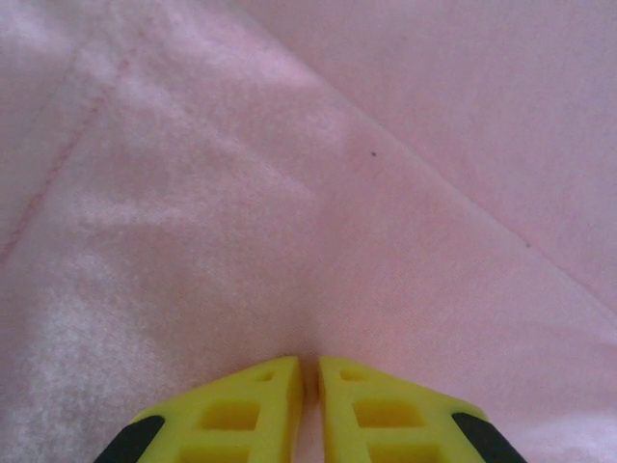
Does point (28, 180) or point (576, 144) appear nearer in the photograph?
point (28, 180)

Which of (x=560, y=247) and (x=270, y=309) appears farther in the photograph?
(x=560, y=247)

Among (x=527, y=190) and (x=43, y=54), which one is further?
(x=527, y=190)

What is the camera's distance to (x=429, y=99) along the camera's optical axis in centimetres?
9.0

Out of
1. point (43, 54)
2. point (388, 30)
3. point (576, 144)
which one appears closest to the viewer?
point (43, 54)

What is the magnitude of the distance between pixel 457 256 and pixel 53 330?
0.302 feet

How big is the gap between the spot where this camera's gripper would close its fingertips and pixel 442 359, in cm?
3.7

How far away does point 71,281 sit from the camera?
0.074 metres

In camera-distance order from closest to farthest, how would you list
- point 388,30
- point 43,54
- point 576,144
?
point 43,54 < point 388,30 < point 576,144

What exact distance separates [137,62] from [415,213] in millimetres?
67

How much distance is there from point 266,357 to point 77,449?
0.043 meters

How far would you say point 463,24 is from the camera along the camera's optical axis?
92 mm

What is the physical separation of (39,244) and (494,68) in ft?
0.366

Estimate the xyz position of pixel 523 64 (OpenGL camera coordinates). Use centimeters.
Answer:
(5.8, 4.5, -9.9)

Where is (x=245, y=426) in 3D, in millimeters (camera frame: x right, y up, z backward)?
(-11, -36, -70)

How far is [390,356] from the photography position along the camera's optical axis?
0.314ft

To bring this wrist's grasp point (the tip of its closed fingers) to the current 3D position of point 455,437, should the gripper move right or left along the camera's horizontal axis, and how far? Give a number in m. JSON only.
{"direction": "right", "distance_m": 0.022}

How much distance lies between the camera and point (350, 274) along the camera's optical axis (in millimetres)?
88

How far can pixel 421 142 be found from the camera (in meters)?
0.090

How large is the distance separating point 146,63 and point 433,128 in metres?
0.065

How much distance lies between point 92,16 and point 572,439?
0.165m

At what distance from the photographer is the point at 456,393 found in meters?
0.103

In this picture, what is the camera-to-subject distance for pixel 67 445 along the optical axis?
0.077 m

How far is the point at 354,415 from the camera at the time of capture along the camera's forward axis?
0.210ft

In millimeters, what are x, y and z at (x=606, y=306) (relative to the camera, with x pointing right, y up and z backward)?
(94, -23, -116)

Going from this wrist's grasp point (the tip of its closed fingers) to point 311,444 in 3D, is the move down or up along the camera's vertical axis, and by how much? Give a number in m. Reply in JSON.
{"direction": "down", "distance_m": 0.018}

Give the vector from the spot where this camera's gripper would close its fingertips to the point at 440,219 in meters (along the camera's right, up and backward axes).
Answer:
(0.033, 0.038, 0.000)
